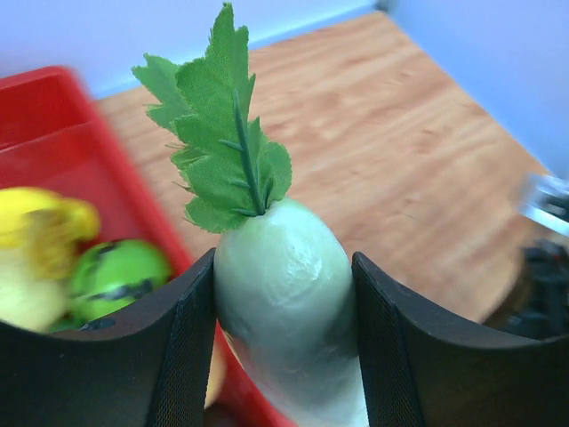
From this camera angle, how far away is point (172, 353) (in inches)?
3.24

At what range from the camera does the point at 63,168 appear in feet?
1.289

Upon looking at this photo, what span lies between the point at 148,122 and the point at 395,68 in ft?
1.370

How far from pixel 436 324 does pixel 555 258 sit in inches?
9.56

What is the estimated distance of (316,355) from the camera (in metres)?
0.111

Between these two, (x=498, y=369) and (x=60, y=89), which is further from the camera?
(x=60, y=89)

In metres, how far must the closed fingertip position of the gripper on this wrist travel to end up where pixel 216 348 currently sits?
0.174

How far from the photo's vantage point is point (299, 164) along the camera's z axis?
46.6 cm

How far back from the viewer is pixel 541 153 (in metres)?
0.603

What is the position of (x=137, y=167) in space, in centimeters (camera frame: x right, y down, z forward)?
(-18.5, -5.8, 41.6)

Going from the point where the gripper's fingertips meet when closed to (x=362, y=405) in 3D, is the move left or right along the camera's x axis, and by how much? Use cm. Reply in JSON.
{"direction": "right", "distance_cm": 2.9}

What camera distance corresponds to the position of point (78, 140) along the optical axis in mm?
410

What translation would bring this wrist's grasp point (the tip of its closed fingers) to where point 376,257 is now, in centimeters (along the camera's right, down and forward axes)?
(10.7, 3.0, 27.7)

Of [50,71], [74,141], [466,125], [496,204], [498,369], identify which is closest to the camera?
[498,369]

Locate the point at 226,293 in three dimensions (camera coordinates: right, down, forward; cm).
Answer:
(-2.1, 2.5, 11.4)

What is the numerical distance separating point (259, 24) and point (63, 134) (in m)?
0.332

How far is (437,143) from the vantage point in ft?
1.761

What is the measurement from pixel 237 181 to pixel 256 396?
0.729ft

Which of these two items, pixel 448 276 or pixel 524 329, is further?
pixel 448 276

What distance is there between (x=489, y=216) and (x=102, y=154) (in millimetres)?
512

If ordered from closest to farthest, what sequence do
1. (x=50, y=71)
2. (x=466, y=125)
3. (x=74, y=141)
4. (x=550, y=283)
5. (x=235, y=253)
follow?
(x=235, y=253) → (x=550, y=283) → (x=50, y=71) → (x=74, y=141) → (x=466, y=125)

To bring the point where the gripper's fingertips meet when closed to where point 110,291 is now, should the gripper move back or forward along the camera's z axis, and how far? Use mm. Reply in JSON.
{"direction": "forward", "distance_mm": 119}

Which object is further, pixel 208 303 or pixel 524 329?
pixel 524 329

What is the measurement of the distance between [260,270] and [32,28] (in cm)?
41.7

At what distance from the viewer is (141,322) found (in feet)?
0.247

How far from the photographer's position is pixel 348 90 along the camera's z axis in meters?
0.550

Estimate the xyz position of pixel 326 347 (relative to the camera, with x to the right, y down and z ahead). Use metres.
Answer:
(0.012, 0.042, 0.112)
